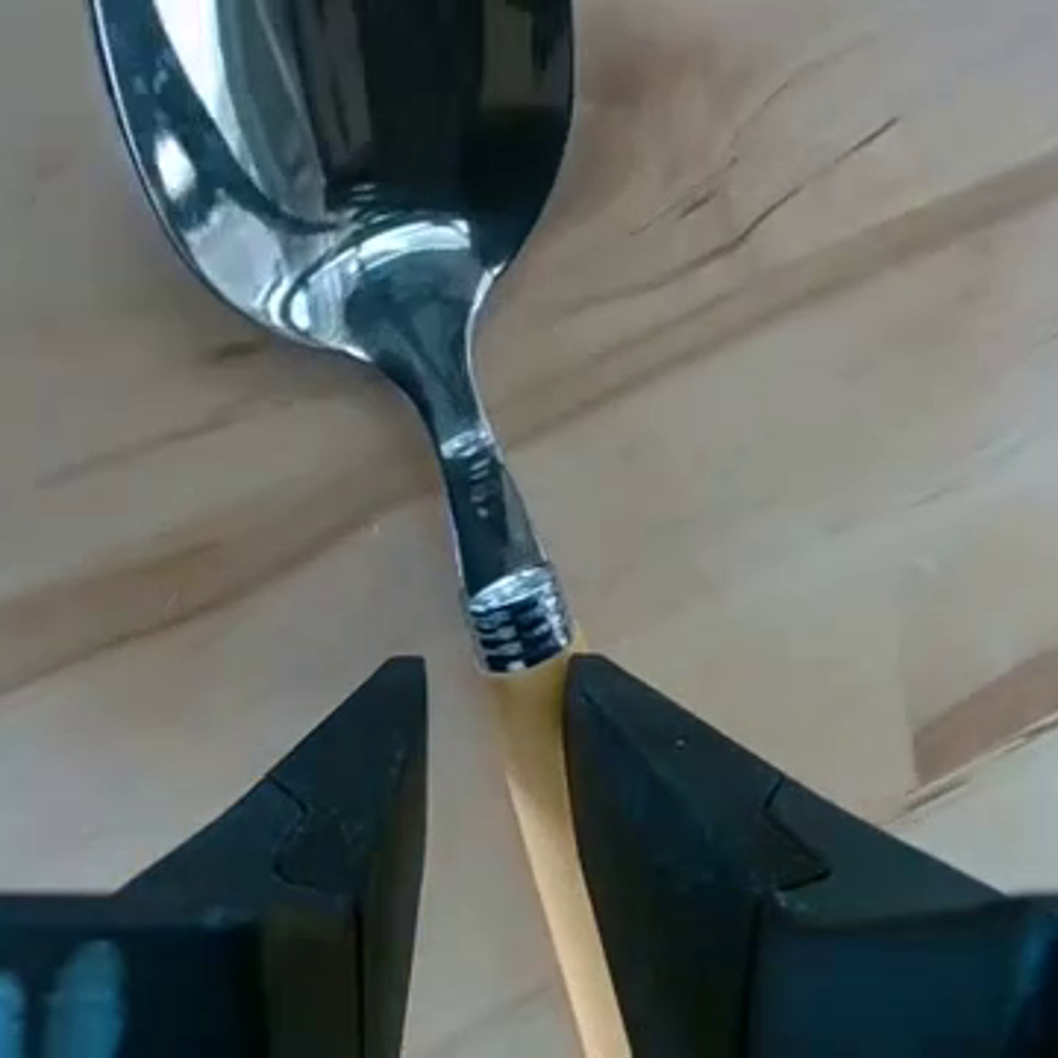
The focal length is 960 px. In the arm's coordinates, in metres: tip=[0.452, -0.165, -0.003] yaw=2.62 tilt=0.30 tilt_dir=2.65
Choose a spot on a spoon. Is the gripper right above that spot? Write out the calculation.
Spoon: at (342, 121)
Going straight down, the gripper lands at: (506, 703)
Error right in the picture ~ -0.018 m
Error up in the picture ~ 0.061 m
Picture right, in the arm's axes = (cos(yaw), sin(yaw)) = (cos(2.62), sin(2.62)) = (-0.867, 0.498)
Picture up, in the arm's axes = (-sin(yaw), cos(yaw)) = (-0.498, -0.867)
Move = error right * picture right + error up * picture up = -0.018 * (-0.867, 0.498) + 0.061 * (-0.498, -0.867) = (-0.015, -0.062) m
Goal = tip + move = (0.452, -0.165) + (-0.015, -0.062) = (0.437, -0.227) m
Distance to move = sqrt((-0.015)**2 + (-0.062)**2) = 0.064 m
Lined up (within 0.02 m)? 0.064 >= 0.02, so no
